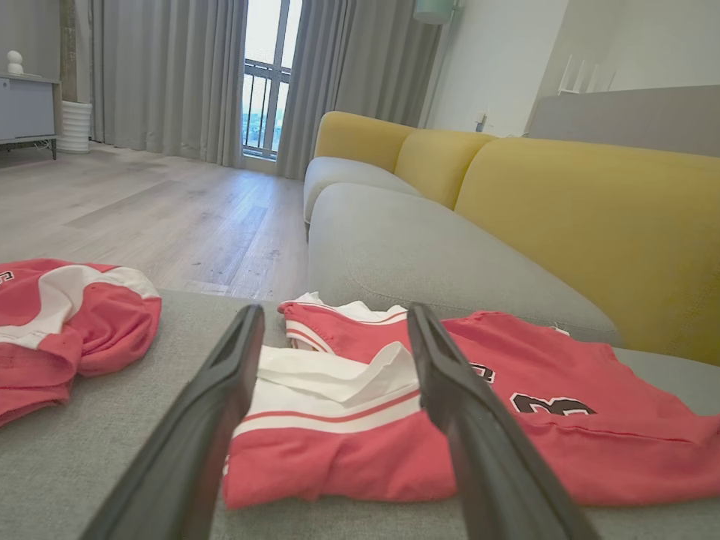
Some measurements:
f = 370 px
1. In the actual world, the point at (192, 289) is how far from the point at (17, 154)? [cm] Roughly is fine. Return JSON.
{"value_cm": 220}
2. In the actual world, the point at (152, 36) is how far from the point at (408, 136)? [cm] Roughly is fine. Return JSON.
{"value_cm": 238}
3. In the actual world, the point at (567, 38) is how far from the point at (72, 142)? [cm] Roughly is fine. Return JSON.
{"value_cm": 313}
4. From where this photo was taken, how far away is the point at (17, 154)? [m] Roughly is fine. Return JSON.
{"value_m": 2.22}
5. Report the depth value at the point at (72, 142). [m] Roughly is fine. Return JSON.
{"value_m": 2.52}
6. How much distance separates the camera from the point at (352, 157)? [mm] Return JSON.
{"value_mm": 2734}
